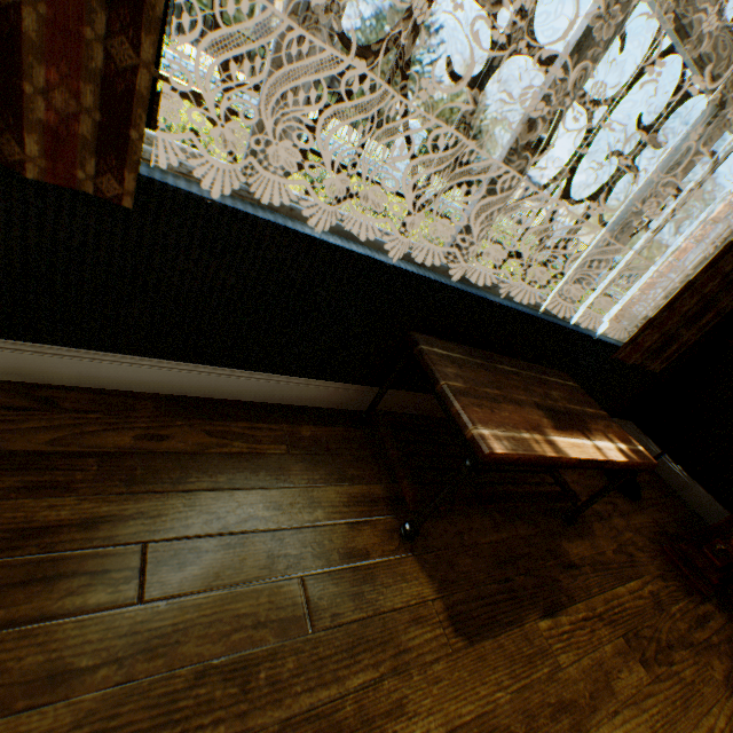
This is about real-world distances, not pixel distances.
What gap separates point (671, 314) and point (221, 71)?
2.54m

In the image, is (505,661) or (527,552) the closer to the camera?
(505,661)

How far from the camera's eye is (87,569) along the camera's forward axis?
914mm

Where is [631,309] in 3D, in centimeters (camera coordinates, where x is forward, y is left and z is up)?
(266, -192, 41)

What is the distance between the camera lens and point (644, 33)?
147 feet

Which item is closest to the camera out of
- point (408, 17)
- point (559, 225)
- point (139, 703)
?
point (139, 703)

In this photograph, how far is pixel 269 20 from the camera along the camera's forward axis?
2028 inches

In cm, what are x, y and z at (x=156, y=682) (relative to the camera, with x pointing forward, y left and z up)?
(82, 47, -71)

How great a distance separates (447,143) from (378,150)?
38.6 metres

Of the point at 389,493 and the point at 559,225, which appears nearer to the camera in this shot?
the point at 389,493

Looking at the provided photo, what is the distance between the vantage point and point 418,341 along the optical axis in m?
1.51

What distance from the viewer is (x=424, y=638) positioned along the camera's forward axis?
1165 millimetres

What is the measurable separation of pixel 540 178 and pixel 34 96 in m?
68.9

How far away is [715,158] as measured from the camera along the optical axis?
6.92ft

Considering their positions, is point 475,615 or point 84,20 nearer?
point 84,20

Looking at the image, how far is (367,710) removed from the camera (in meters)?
0.96

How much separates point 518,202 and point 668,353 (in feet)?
5.25

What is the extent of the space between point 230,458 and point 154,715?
2.28 feet

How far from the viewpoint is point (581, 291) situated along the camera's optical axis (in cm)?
204

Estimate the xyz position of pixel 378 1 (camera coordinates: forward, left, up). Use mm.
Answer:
(50625, -1661, 50388)

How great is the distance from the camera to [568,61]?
48.9 inches

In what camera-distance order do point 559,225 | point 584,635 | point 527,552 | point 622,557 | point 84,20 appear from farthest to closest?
point 559,225, point 622,557, point 527,552, point 584,635, point 84,20

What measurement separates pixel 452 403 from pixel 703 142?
1.69m
